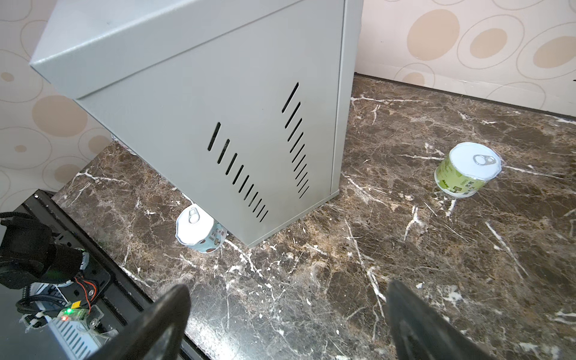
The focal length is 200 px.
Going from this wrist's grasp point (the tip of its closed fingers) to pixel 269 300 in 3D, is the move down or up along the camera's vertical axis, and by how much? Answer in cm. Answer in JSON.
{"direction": "down", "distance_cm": 14.6}

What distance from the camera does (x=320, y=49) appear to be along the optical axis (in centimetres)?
16.7

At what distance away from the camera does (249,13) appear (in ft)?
0.41

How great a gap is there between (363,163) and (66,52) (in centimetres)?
44.8

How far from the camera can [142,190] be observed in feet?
1.66

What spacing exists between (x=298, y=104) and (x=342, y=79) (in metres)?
0.05

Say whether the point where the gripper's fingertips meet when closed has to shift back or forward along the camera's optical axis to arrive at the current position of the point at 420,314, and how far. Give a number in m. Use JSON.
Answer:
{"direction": "back", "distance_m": 0.022}

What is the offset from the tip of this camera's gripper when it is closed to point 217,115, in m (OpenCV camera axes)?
(-0.056, -0.098, 0.068)

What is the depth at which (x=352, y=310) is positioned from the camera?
0.32 meters

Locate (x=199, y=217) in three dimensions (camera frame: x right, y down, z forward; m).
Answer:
(-0.163, 0.069, 0.374)

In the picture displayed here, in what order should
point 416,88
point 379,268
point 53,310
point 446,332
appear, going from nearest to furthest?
1. point 446,332
2. point 379,268
3. point 53,310
4. point 416,88

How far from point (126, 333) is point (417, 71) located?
0.71m

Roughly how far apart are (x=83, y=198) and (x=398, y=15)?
90.2 centimetres

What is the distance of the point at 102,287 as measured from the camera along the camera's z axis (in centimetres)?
38.8

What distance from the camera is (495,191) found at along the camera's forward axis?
1.242 ft

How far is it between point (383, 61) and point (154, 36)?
2.071 ft

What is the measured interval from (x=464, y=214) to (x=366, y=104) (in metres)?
0.32

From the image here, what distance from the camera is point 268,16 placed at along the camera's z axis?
13.1 cm

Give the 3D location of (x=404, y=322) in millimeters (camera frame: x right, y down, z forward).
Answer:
(46, 54, 80)

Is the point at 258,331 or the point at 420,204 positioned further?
the point at 420,204

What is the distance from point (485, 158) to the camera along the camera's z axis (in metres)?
0.35

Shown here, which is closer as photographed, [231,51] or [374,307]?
[231,51]

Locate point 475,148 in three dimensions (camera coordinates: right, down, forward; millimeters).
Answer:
(336, -48, 360)

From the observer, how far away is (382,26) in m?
0.52

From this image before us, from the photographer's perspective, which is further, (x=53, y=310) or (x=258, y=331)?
(x=53, y=310)

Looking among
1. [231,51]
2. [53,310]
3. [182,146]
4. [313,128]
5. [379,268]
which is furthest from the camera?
[53,310]

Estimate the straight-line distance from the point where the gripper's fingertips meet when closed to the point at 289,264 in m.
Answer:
0.29
